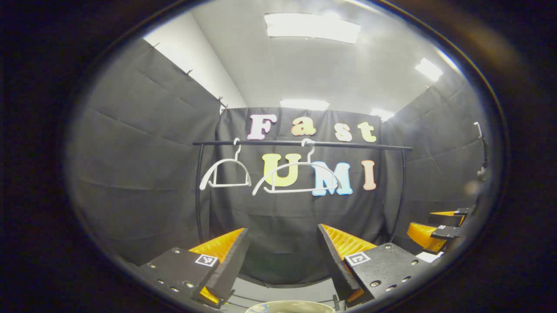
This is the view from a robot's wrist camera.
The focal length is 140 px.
[request] Depth of the white plaster wall seen at 204,73 minus depth of point 336,169 (inches)? No need to be exact. Answer in a sentence.
[reply] The white plaster wall seen at 204,73 is 13 in farther back.
[request] Depth of point 210,152 minus depth of the rail seen at 302,143 (inches)? No need to be exact. Answer in a sentence.
[reply] Point 210,152 is 31 in farther back.
[request] Depth of point 368,161 minus depth of point 189,213 (inches)? No need to be exact. Answer in a sentence.
[reply] Point 368,161 is 6 in farther back.
[request] Need depth of point 272,158 from the camera. In inches, please. No need to be exact. Tell me briefly.
[reply] Depth: 51 in.
[request] Say the depth of point 239,198. In inches, please. No need to be exact. Tell me briefly.
[reply] Looks like 44 in.
[request] what is distance of point 347,189 to the camera
In inches, please. No need to be exact. Tell me briefly.
[reply] Maybe 42 in.
[request] Point 368,161 and the rail seen at 302,143: distance (inches)? No need to be exact. Tell me briefly.
[reply] About 37 in, straight-line.
